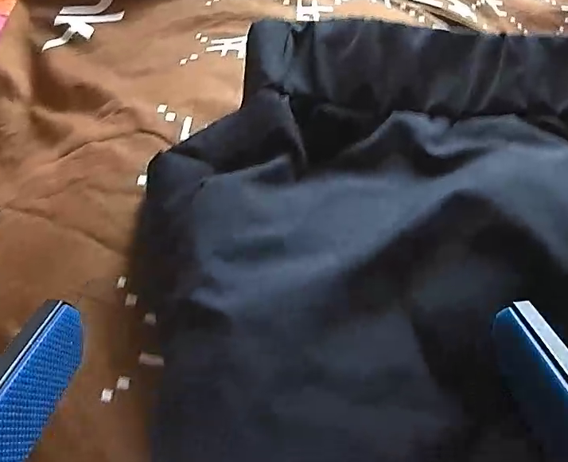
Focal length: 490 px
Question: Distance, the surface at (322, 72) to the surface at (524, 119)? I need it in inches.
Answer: Straight line: 3 in.

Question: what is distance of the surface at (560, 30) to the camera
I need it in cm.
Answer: 42 cm.

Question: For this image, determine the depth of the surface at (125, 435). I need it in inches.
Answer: I'd say 7 in.

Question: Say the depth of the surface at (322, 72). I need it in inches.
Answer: Close to 7 in.

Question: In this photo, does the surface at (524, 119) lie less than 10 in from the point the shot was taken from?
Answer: Yes.

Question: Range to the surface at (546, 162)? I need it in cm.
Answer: 13 cm, roughly.

